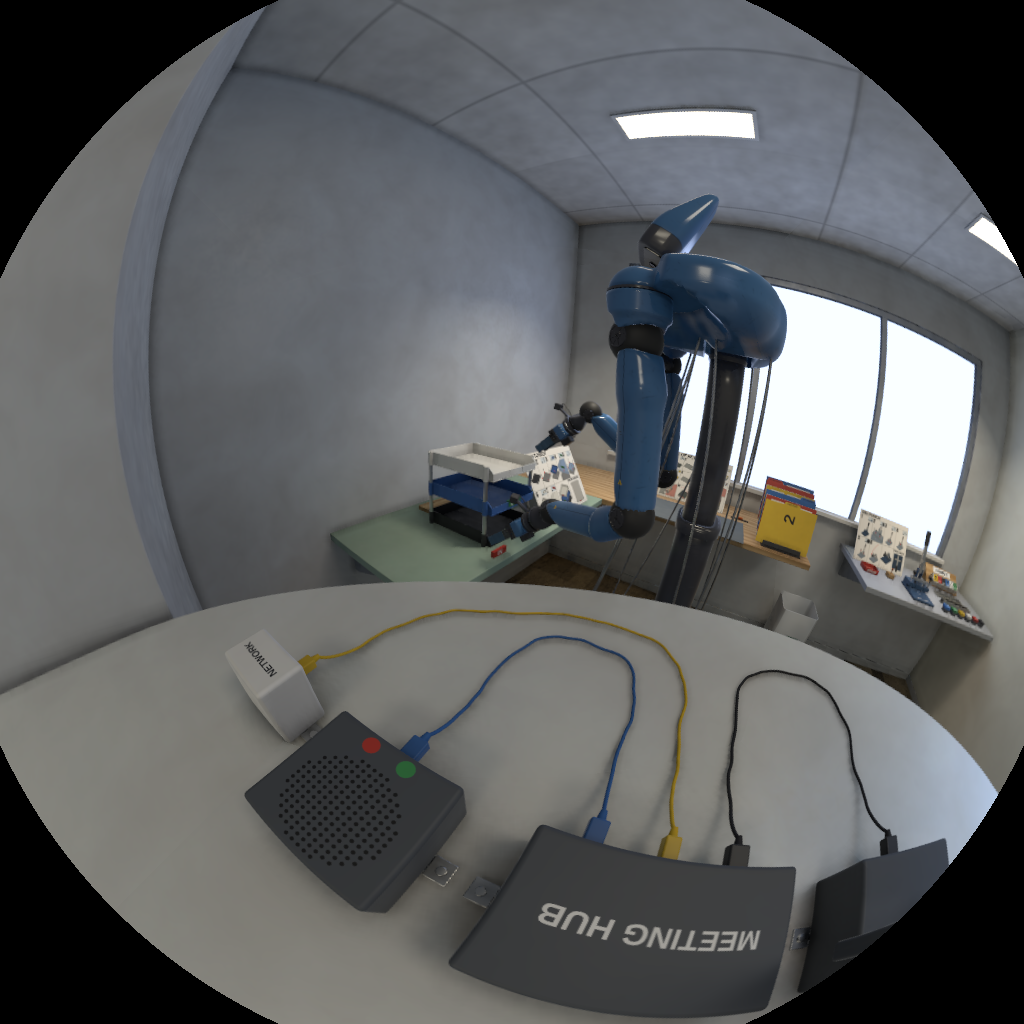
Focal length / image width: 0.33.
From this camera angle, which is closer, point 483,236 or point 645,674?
point 645,674

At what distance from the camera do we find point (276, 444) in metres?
0.917

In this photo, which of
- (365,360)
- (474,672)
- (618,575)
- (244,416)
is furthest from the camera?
(618,575)

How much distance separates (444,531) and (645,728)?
3.507 ft

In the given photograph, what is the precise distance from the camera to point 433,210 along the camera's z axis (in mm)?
1019

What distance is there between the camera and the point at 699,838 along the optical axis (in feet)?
0.567

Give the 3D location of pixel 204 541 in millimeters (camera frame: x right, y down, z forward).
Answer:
(-986, 95, 769)

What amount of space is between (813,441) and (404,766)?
237.6 cm

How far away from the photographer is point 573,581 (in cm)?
244.4

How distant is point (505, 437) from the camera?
192.1 centimetres

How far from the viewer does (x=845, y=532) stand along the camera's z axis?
1.382 metres

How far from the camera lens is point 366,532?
3.997 feet

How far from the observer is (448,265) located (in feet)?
3.961

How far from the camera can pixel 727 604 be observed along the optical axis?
2006 mm

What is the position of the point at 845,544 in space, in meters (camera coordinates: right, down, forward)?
(2.096, 0.204, 1.389)

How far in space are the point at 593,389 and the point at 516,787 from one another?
92.09 inches

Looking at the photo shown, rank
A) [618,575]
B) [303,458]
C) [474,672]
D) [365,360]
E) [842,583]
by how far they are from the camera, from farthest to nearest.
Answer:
1. [618,575]
2. [842,583]
3. [365,360]
4. [303,458]
5. [474,672]

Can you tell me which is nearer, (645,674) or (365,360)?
(645,674)

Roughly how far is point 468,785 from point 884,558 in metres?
2.352

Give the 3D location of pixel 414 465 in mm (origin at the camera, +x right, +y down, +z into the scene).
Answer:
(-431, -205, 1447)

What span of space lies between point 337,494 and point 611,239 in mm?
2351

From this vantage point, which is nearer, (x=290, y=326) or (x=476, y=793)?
(x=476, y=793)

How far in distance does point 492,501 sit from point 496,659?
0.887 meters
